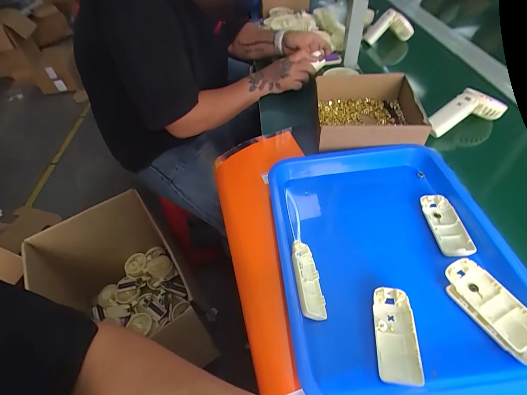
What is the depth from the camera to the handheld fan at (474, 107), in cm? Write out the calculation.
Edge pixels: (430, 131), (507, 107)
True size across the line of sight ≈ 16.9 cm
Size in the image = √((507 − 430)² + (131 − 107)²) = 81 px
Focal length ≈ 290 px
Distance from the camera = focal length × true size / size in the image = 290 × 16.9 / 81 = 60.5 cm
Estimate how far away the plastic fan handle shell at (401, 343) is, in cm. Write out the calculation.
Edge pixels: (389, 287), (402, 385)
True size across the line of sight ≈ 11.8 cm
Size in the image = √((402 − 389)² + (385 − 287)²) = 99 px
Distance from the camera = focal length × true size / size in the image = 290 × 11.8 / 99 = 34.6 cm
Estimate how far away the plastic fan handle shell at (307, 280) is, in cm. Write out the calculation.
Edge pixels: (300, 241), (316, 321)
True size across the line of sight ≈ 11.1 cm
Size in the image = √((316 − 300)² + (321 − 241)²) = 82 px
Distance from the camera = focal length × true size / size in the image = 290 × 11.1 / 82 = 39.3 cm
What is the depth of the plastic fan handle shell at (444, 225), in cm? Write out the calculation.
Edge pixels: (427, 195), (462, 256)
True size across the line of sight ≈ 10.9 cm
Size in the image = √((462 − 427)² + (256 − 195)²) = 70 px
Distance from the camera = focal length × true size / size in the image = 290 × 10.9 / 70 = 45.2 cm
